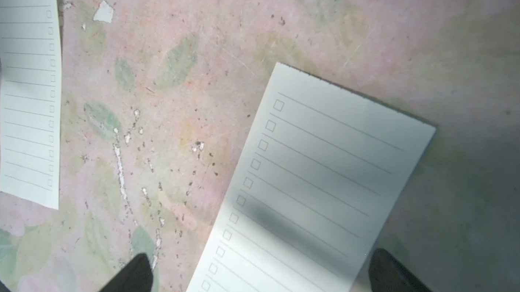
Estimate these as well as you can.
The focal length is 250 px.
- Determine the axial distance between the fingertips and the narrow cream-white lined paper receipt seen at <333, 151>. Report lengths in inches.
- The narrow cream-white lined paper receipt seen at <333, 151>: 1.2 in.
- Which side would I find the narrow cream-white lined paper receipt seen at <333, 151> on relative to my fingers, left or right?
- Right.
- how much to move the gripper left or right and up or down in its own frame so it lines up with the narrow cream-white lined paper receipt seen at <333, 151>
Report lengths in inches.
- In the gripper frame, pointing the fingers straight at the narrow cream-white lined paper receipt seen at <333, 151> calls for a shift of 1.3 in right and 1.1 in up.
